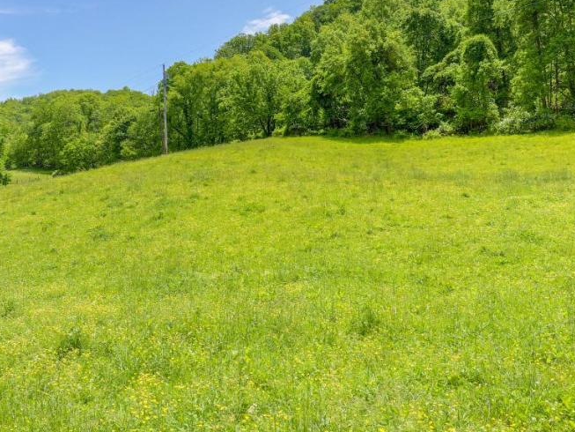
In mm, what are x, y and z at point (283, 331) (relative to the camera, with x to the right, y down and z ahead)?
(-149, 2212, 8187)

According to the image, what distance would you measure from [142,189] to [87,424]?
22.3 m

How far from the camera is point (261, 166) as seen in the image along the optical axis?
33.0 meters

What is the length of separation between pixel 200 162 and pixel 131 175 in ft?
23.1

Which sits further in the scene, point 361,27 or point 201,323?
point 361,27

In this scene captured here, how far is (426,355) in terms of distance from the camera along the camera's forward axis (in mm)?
7108

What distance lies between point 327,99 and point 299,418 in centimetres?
5410

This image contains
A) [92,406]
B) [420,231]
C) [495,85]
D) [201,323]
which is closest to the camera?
[92,406]

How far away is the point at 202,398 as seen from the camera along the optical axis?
584 centimetres

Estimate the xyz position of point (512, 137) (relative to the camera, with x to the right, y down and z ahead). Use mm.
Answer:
(21197, -7792, 40283)

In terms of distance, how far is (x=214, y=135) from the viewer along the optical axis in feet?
218

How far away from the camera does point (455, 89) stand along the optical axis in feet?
151

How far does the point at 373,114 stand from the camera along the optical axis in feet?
165

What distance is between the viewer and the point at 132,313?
9.17 meters

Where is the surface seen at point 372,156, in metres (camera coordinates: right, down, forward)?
(7.86, -5.95, 39.53)

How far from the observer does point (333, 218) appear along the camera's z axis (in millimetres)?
17487

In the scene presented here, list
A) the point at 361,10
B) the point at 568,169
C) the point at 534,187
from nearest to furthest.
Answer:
1. the point at 534,187
2. the point at 568,169
3. the point at 361,10

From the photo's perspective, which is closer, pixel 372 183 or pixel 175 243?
pixel 175 243

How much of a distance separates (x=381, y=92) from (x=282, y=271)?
42761 millimetres

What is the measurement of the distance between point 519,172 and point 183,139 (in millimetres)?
54396

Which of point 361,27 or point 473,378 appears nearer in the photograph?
point 473,378

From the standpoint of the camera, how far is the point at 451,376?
642 centimetres

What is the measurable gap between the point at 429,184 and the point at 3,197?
93.6 feet
